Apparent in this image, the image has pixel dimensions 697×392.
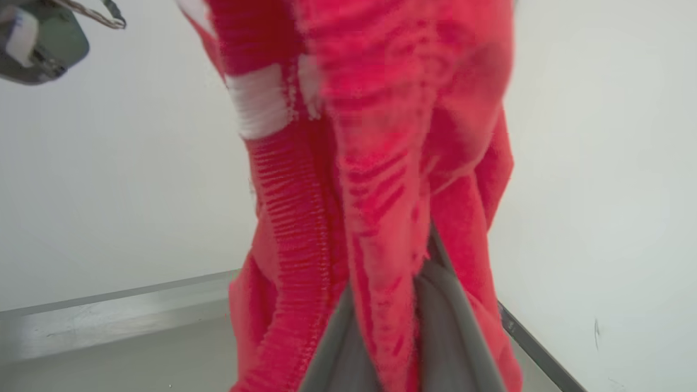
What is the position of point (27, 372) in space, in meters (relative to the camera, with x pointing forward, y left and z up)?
(0.565, 0.502, -0.277)

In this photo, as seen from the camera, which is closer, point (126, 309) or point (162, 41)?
point (162, 41)

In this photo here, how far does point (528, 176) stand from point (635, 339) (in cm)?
37.4

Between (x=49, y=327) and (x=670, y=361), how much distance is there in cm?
103.6

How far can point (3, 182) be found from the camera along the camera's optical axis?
0.537 meters

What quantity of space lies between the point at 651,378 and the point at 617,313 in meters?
0.119

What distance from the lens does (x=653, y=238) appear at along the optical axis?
54.5 cm

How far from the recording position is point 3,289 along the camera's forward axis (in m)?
0.593

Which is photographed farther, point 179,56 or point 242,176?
point 242,176

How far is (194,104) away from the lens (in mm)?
605

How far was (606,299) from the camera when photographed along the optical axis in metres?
0.617

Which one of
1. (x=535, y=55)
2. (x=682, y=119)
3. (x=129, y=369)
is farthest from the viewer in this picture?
(x=535, y=55)

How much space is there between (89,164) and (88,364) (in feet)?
1.113

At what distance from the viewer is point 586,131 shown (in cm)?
64.3

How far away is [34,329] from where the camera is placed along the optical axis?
0.583m

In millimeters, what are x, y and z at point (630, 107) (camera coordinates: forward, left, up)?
(573, -500, 158)

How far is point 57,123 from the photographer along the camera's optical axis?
0.536m

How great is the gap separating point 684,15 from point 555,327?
0.618 metres

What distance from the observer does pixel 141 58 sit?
549 mm

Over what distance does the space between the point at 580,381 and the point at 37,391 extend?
3.159ft

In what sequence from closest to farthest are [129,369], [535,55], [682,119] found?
1. [682,119]
2. [129,369]
3. [535,55]

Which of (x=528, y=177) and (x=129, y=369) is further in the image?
(x=528, y=177)

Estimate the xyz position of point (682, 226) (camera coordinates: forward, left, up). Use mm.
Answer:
(508, -543, -49)
